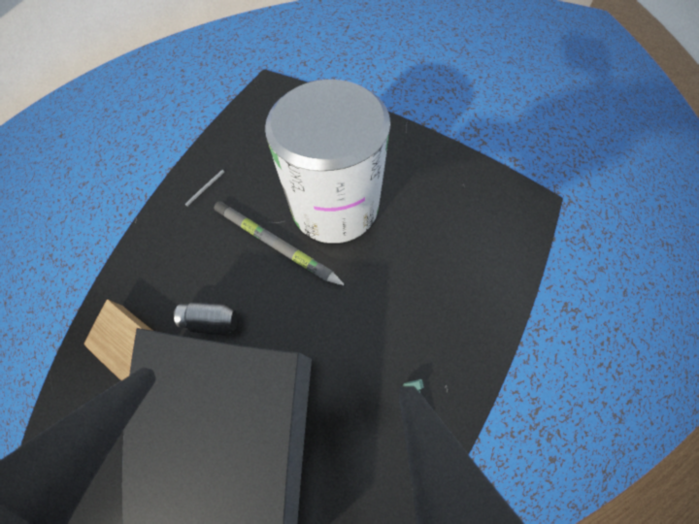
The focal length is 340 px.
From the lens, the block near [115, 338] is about 23 cm away.
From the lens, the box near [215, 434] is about 17 cm away.
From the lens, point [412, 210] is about 29 cm away.
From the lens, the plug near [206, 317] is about 23 cm away.
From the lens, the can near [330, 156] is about 18 cm away.
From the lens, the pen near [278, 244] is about 27 cm away.
